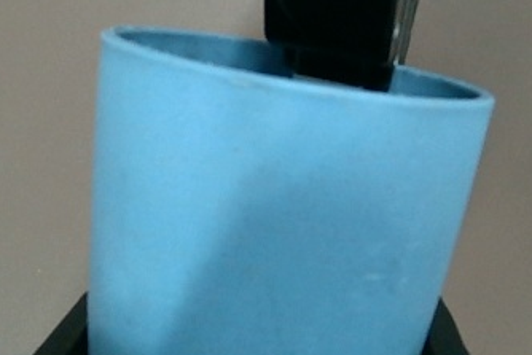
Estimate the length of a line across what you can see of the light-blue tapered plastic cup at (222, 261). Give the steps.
Physical size: about 6.4 cm
Endpoints: (92, 250), (441, 282)
Apparent size = sqrt((441 - 92)^2 + (282 - 250)^2) = 350 px
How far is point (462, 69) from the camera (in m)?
0.51
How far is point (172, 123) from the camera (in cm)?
9.3
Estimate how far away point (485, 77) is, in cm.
51.1
